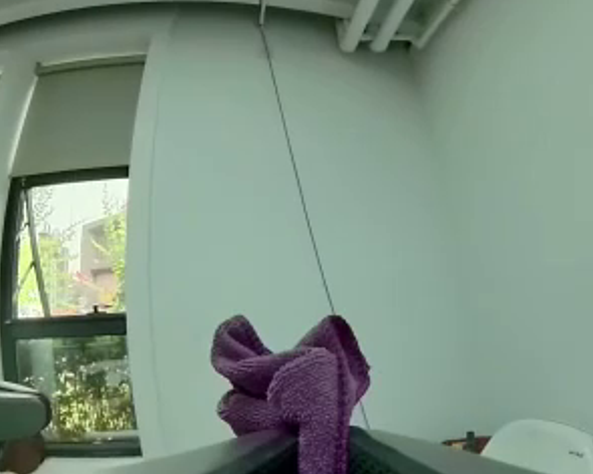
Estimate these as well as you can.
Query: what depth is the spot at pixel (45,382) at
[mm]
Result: 1182 mm
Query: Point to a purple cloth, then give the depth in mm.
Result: (302,458), 85 mm
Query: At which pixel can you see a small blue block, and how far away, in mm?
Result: not in frame
